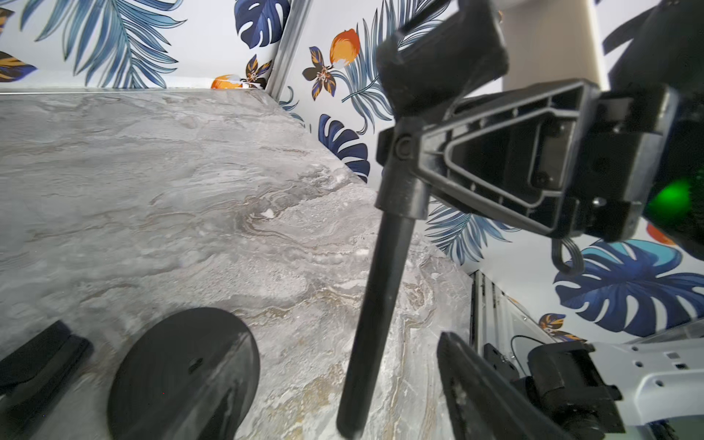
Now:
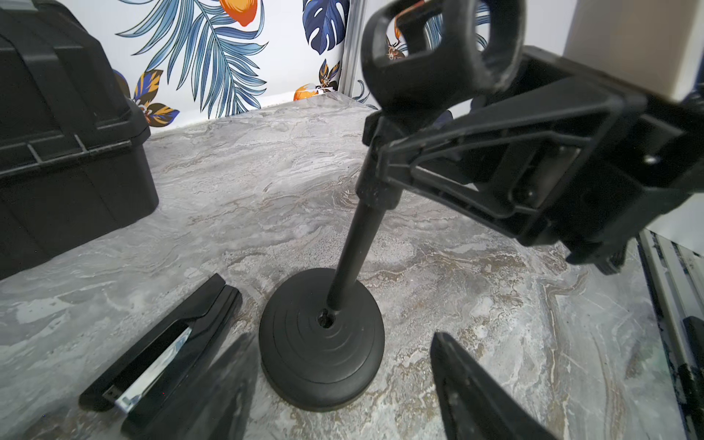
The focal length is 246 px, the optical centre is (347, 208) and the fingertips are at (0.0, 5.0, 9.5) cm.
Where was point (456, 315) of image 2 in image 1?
[330, 351]
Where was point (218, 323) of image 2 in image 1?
[51, 389]
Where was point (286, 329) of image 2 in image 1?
[148, 380]
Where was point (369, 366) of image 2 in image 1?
[237, 414]
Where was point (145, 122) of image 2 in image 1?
out of view
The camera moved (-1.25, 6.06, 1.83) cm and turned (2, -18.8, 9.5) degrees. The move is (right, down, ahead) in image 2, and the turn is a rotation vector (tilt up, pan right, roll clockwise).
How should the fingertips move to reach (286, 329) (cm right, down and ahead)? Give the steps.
In image 1: (148, 380)
Lens distortion: small
With the camera's turn undone = (148, 380) rotated by (-2, 18.8, -9.5) degrees = (279, 384)
Disparity in y = 384 − 329 = 55 px
Pixels from centre = 384 − 208 = 176 px
Depth = (focal length × move down − pixels from centre × move ahead) / disparity = (246 × 6.06 − 176 × 1.83) / 55 = (1490.76 − 322.08) / 55 = 1168.68 / 55 = 21.2 cm
Right of the camera ≈ -5.2 cm
Down from the camera ≈ 9.8 cm
Offset = (right, down, depth) − fingertips = (-5.2, 9.8, 21.2) − (0.0, 5.0, 9.5) = (-5.2, 4.8, 11.7) cm
If I closed now, would that point be between the fingertips? no
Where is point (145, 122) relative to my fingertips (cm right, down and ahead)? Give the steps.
In image 1: out of view, so can't triangulate
Depth by eye ≈ 22.7 cm
Right of the camera ≈ -18.7 cm
Down from the camera ≈ -7.4 cm
Offset = (right, down, depth) − fingertips = (-18.7, -7.4, 22.7) − (0.0, 5.0, 9.5) = (-18.7, -12.4, 13.2) cm
If I closed now, would that point be between the fingertips? no
